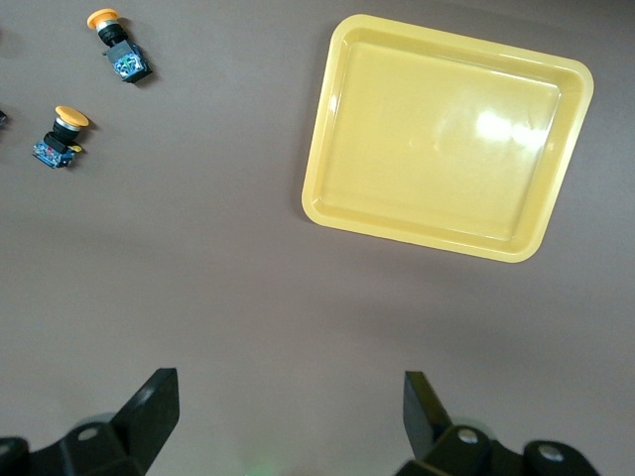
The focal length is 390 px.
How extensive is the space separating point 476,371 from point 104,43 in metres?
0.70

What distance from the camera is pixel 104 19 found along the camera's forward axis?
1.515 feet

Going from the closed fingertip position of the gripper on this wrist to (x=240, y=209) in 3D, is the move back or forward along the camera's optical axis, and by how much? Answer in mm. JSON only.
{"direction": "forward", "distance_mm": 384}

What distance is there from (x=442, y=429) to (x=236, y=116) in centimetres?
48.5

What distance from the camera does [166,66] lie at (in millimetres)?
504

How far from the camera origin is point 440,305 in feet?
1.90

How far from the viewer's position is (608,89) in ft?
1.64

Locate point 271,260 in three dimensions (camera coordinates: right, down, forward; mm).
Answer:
(-71, 31, 565)

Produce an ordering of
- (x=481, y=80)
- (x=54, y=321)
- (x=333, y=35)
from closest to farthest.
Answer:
(x=333, y=35) → (x=481, y=80) → (x=54, y=321)

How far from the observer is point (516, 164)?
0.53 meters

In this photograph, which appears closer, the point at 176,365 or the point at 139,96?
the point at 139,96

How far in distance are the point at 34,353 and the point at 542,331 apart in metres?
0.80

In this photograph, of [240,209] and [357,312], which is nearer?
[240,209]

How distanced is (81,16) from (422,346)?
659mm

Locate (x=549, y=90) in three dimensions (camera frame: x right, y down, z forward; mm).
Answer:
(303, -197, 502)

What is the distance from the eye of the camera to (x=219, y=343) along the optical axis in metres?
0.60

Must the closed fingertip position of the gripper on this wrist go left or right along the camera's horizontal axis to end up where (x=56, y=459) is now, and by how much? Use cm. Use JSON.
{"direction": "left", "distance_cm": 5.8}

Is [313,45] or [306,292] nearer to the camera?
[313,45]

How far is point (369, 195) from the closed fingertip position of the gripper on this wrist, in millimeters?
404

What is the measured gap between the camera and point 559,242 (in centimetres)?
55.1

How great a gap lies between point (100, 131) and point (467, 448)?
0.58 meters

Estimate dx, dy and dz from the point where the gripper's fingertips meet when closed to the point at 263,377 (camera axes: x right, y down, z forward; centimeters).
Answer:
(-8.0, 16.1, 44.9)

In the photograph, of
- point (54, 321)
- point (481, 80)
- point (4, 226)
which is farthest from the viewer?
point (54, 321)

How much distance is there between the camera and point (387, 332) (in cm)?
59.0

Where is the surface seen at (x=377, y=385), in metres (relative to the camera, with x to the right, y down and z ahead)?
(0.092, 0.233, 0.612)

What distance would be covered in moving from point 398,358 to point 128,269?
43.4 cm

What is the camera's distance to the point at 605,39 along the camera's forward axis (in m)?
0.49
